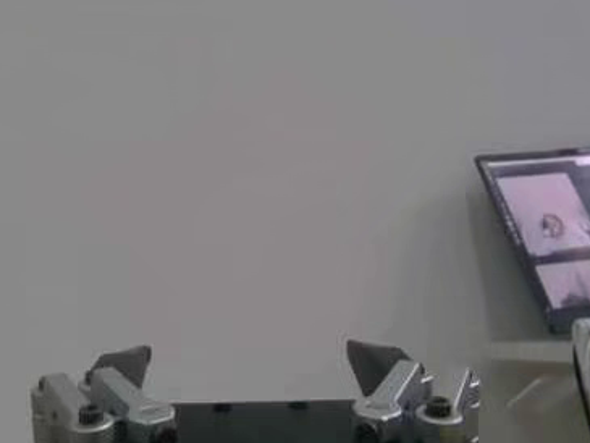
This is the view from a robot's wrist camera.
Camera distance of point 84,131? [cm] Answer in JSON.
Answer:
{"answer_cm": 65.0}
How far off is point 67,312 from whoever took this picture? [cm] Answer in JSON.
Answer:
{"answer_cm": 60.8}
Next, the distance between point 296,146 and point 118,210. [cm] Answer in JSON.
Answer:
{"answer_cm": 24.7}
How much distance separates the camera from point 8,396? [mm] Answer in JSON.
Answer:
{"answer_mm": 574}
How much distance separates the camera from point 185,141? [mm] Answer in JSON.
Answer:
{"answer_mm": 680}
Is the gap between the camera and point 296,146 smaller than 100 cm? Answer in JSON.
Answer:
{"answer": true}
